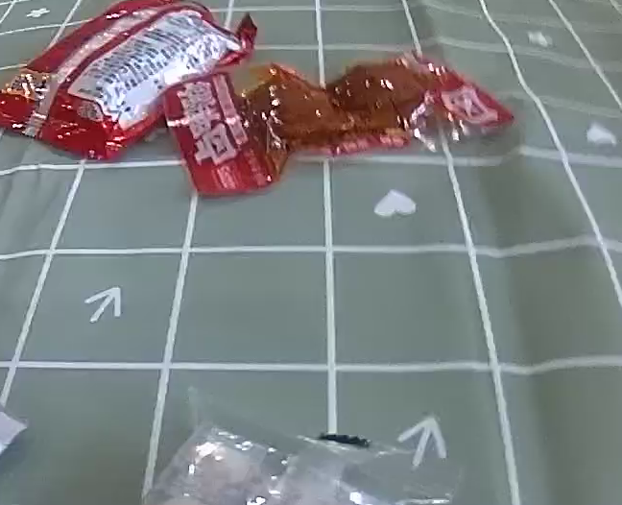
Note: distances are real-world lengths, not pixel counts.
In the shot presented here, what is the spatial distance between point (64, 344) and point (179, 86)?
0.432 ft

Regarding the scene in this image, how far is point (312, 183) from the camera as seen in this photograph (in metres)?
0.266

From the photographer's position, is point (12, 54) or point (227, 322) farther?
point (12, 54)

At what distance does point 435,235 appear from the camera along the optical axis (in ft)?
0.803

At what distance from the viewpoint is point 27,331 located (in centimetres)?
21.3

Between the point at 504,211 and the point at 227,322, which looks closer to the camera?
the point at 227,322

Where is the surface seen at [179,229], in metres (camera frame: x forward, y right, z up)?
(0.247, -0.045, 0.008)

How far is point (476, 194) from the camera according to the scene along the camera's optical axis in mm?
261

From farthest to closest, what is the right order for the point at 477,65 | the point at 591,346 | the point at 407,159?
1. the point at 477,65
2. the point at 407,159
3. the point at 591,346

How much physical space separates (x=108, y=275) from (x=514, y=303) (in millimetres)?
131

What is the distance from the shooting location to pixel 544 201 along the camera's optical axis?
0.256 m

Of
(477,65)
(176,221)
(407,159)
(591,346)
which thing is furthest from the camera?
(477,65)

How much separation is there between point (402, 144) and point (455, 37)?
10.9cm

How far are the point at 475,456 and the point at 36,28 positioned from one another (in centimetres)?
34.2

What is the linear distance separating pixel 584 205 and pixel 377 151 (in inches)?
3.21

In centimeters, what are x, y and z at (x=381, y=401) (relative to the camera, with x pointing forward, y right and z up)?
(19.5, 2.0, -4.0)

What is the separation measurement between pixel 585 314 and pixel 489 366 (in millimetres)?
41

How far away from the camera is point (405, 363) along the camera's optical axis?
0.204 m

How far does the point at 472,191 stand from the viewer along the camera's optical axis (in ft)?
0.862

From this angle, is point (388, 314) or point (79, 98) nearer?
point (388, 314)

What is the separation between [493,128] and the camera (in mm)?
290

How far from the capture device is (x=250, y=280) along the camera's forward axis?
22.9 cm

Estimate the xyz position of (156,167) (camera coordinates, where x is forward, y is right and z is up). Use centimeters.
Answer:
(27.5, -5.9, 3.4)
